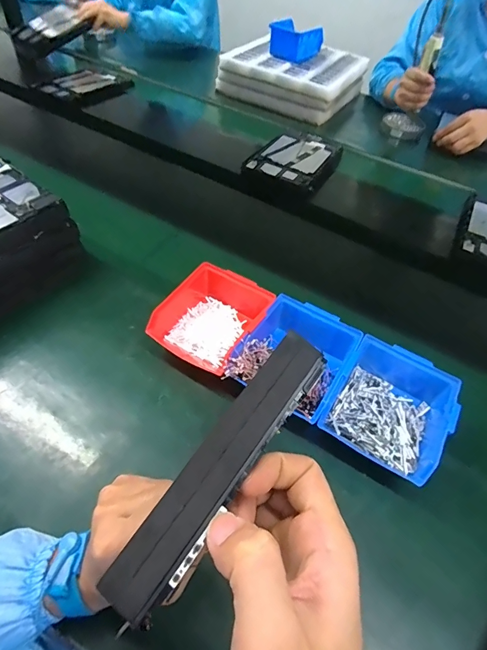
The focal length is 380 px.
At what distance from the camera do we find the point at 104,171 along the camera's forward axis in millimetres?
995

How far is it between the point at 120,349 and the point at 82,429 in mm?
115

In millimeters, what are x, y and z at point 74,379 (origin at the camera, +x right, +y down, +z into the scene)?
(-216, 70, 489)

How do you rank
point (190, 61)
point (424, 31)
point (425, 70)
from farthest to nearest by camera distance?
1. point (190, 61)
2. point (424, 31)
3. point (425, 70)

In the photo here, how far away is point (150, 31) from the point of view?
123.2cm

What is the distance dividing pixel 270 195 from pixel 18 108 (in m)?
0.70

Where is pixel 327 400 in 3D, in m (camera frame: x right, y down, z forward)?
(0.092, 0.084, 0.423)

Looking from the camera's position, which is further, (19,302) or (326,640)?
(19,302)

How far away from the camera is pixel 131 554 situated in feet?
0.55

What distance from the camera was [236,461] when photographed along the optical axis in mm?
185

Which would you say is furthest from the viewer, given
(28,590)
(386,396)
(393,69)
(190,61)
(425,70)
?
(190,61)

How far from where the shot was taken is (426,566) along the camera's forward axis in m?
0.38

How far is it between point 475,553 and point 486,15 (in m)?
1.26

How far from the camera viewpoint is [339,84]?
3.315 feet

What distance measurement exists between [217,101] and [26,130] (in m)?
0.53

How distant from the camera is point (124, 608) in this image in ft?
0.52

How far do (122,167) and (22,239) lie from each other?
22.38 inches

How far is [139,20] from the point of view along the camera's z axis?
3.904ft

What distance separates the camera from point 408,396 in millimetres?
499

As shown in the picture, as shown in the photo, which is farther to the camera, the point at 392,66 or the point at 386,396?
the point at 392,66

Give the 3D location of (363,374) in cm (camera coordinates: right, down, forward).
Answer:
(15.8, 6.6, 50.7)

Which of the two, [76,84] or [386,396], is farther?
[76,84]

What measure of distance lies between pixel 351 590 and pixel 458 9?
139.2 centimetres
